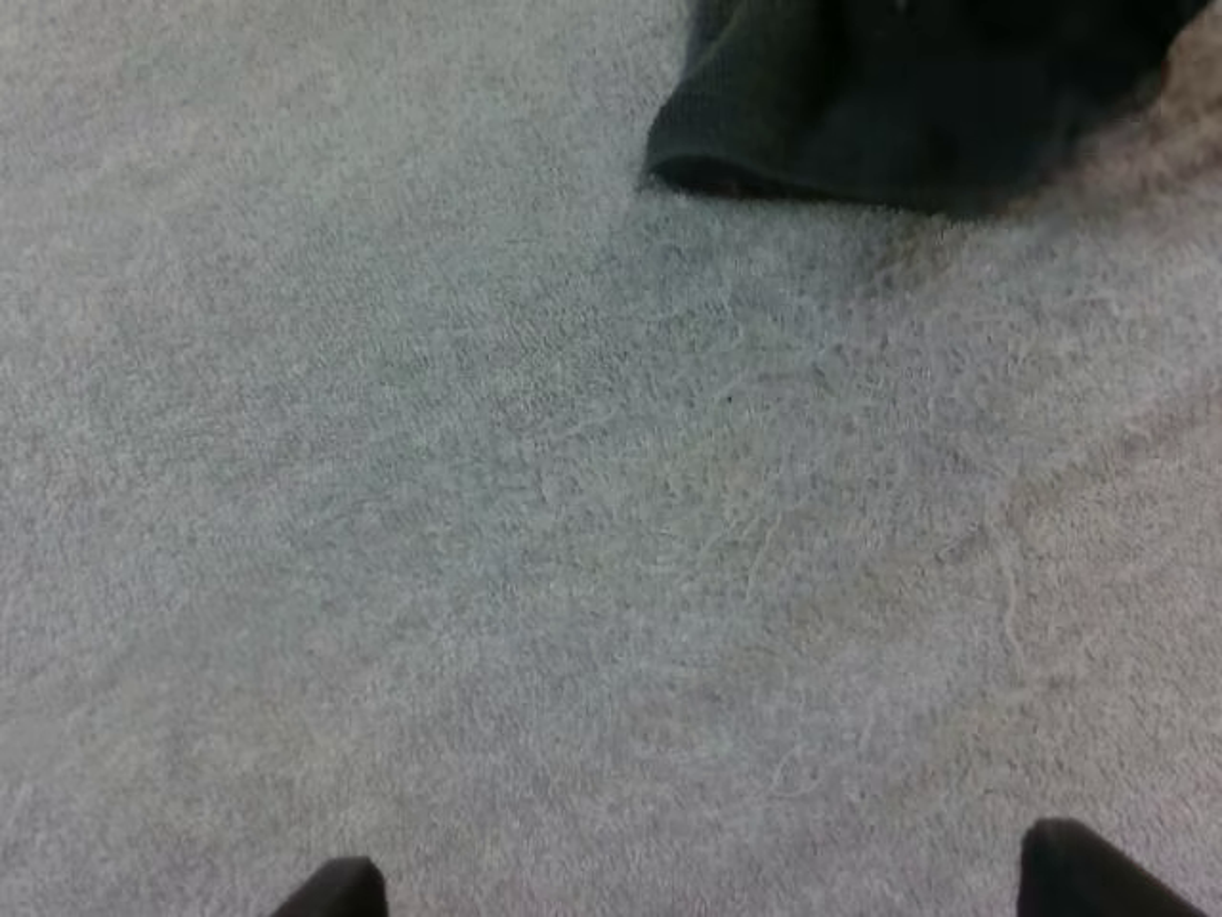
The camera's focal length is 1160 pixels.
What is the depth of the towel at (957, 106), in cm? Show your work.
True size ~ 16.7 cm
Endpoints: (663, 106), (1144, 106)
Apparent size = 1144 - 663 = 481 px
Depth = focal length * true size / apparent size = 1160 * 16.7 / 481 = 40.3 cm
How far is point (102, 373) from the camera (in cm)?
35.4
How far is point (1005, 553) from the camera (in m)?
0.347
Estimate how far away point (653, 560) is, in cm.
34.2
